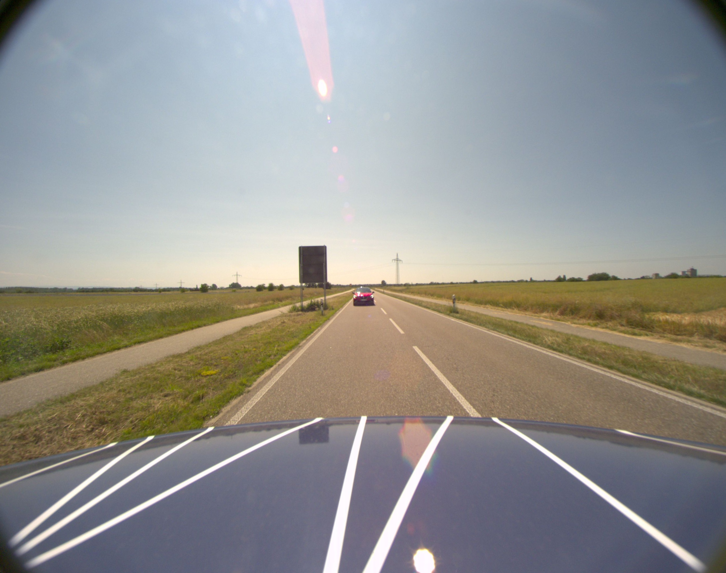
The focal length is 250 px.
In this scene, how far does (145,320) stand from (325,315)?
8.62 meters

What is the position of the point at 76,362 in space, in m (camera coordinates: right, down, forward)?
(-8.21, 2.09, 7.26)

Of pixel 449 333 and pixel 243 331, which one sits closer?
pixel 449 333

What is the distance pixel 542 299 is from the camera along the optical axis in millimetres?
17590

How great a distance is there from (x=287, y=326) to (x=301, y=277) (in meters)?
8.83

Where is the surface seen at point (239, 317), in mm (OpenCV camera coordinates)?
(-8584, 1955, 17481)

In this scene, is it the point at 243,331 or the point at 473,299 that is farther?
the point at 473,299

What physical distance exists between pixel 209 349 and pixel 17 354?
4962mm

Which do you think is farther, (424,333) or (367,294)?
(367,294)

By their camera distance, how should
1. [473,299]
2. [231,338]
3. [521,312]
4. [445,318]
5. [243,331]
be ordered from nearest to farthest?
[231,338]
[243,331]
[445,318]
[521,312]
[473,299]

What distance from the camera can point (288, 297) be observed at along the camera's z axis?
120 ft

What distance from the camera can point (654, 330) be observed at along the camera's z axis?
10.1 m

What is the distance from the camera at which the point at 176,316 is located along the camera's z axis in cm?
1446

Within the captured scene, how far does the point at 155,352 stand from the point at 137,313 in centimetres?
574

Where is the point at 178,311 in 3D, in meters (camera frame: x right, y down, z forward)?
(-10.79, 1.31, 14.83)

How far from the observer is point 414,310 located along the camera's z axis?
57.0 ft

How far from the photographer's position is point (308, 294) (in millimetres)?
47177

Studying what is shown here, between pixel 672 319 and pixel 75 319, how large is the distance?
77.2ft

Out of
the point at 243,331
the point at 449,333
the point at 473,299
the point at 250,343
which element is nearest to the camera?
the point at 250,343

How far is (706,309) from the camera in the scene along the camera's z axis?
16627 millimetres

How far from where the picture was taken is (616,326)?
11.4 meters

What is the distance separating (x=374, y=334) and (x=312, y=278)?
12.8 m

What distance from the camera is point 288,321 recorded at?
13.4 meters
